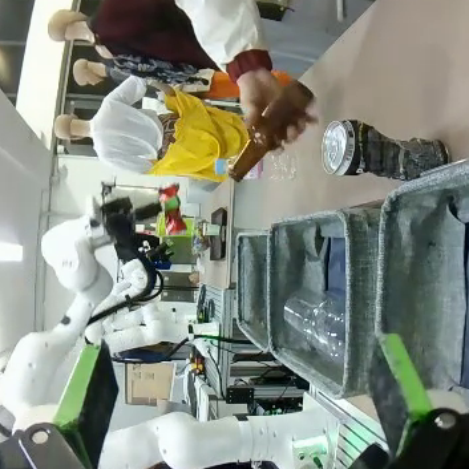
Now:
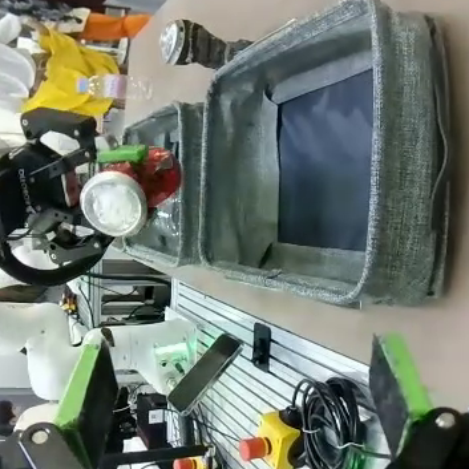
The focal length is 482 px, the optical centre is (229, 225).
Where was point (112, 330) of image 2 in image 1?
[250, 418]
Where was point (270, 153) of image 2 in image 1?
[454, 279]
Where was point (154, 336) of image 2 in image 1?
[293, 428]
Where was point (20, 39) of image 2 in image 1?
[145, 99]
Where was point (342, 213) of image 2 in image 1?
out of view
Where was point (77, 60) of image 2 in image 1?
[205, 121]
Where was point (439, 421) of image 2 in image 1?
on the gripper
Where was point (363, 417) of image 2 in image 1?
out of view
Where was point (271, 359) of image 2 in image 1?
out of view
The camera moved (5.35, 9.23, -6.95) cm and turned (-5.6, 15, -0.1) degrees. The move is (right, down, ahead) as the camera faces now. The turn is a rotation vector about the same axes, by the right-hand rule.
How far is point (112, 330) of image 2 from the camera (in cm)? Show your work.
Match in image 1: (250, 418)
Lens distortion: too large to triangulate
Depth by eye: about 111.9 cm
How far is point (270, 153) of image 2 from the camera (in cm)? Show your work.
Match in image 1: (454, 279)
Lens distortion: too large to triangulate
Depth by eye: about 55.2 cm
